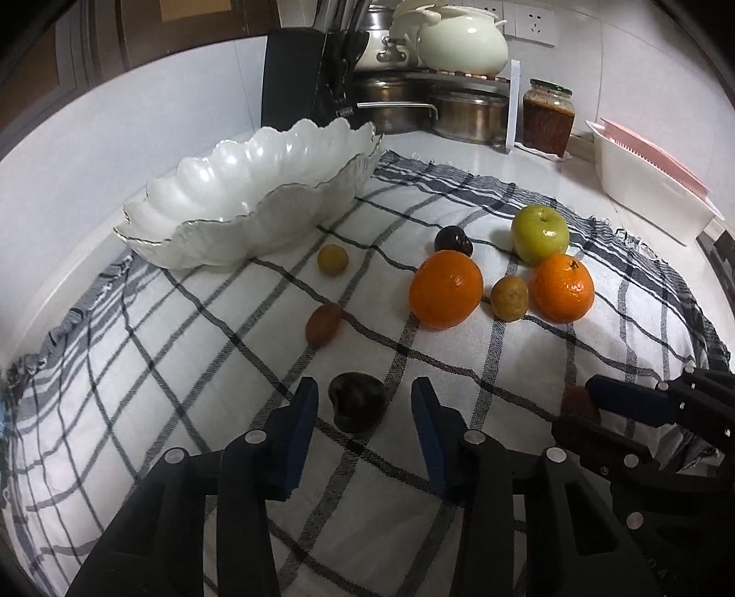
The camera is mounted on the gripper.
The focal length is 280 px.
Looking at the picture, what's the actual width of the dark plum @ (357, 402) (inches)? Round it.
Probably around 1 in.
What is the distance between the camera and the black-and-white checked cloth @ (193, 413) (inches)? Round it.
The depth is 5 in.
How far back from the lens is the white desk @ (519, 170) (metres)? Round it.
It's about 0.33 m away.
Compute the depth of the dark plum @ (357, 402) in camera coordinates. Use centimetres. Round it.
Roughly 12 cm from the viewpoint.
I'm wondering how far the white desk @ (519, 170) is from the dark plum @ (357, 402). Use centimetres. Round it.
About 39 cm, straight-line.
